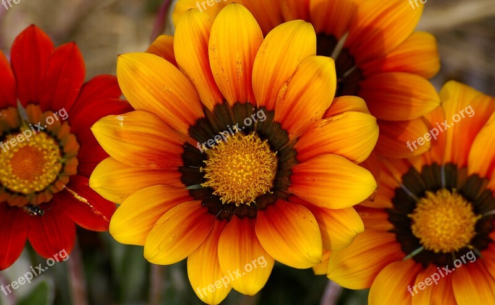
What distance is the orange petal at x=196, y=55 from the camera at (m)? I'd estimate 0.198 m.
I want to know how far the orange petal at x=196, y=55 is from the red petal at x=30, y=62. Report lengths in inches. They're about 1.8 in apart.
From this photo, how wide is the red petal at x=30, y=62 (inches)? Just about 0.4 in.
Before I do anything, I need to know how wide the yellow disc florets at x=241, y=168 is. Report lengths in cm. About 2.0 cm, judging by the image.
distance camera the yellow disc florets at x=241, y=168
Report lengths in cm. 21.2 cm, roughly.
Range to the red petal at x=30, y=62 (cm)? I'd say 21.1 cm.
